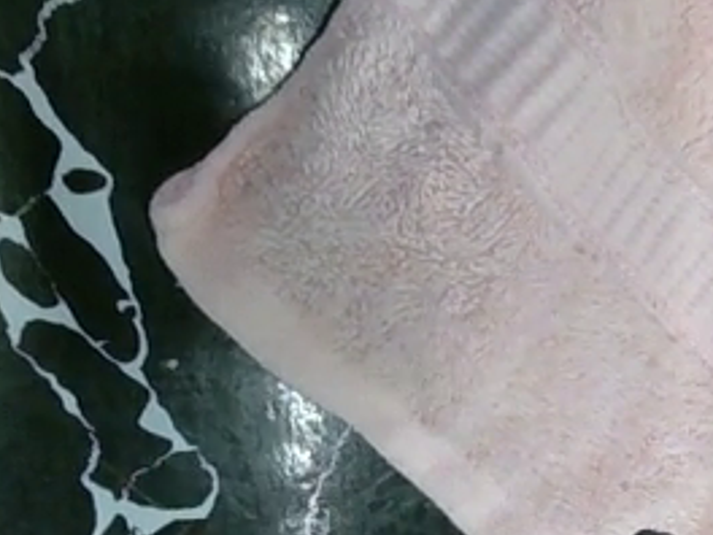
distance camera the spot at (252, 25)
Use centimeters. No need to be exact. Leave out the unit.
19

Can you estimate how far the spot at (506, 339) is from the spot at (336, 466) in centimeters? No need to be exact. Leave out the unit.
5

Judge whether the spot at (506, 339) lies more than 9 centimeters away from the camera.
Yes

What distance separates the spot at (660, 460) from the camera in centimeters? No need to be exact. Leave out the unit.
23

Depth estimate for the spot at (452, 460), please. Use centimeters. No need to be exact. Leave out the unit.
21

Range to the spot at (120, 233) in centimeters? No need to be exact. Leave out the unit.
20

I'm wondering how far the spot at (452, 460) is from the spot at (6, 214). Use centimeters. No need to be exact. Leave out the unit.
10

